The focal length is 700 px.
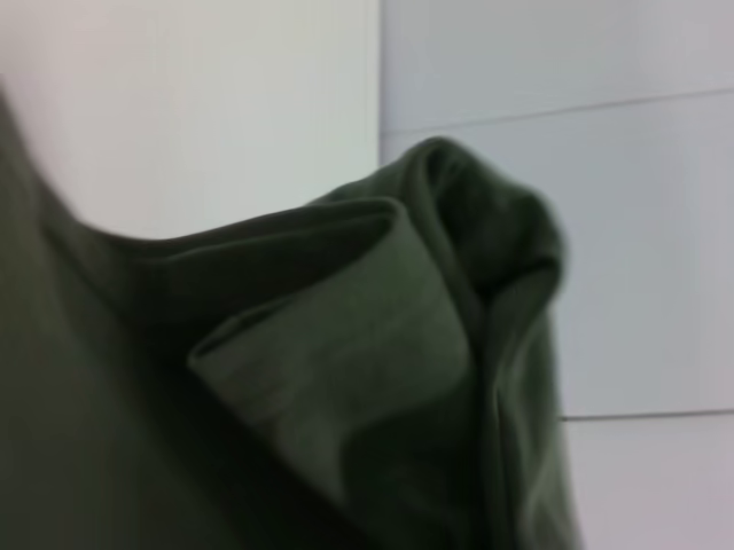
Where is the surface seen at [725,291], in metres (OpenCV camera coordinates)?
(0.382, 0.013, 0.736)

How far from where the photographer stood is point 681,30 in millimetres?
840

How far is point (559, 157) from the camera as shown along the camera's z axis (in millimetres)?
822

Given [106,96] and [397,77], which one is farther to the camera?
[397,77]

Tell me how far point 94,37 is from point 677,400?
65.6 centimetres

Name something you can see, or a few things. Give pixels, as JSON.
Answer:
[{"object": "shirt", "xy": [367, 367]}]

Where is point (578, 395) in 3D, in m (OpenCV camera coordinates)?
(0.229, 0.122, 0.735)

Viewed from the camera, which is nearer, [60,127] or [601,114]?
[60,127]

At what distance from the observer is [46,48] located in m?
0.228

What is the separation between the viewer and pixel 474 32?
2.949 ft

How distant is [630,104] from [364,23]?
1.064 ft

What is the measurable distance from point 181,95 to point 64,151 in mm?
97

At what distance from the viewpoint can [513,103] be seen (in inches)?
33.70

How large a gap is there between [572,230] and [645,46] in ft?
0.825

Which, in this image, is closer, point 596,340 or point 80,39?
point 80,39

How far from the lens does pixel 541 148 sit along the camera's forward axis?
0.830m

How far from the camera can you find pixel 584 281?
770mm

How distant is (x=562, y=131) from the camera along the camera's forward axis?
0.831m
